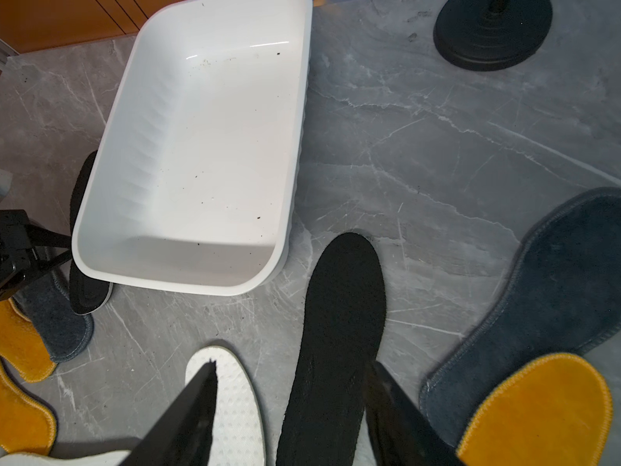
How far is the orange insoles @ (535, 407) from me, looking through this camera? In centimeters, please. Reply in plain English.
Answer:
Along the camera's viewing axis, the orange insoles @ (535, 407) are 22.2 cm out.
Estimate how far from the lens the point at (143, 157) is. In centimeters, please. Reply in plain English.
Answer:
The depth at the point at (143, 157) is 34.5 cm.
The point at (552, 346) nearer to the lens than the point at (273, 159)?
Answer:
Yes
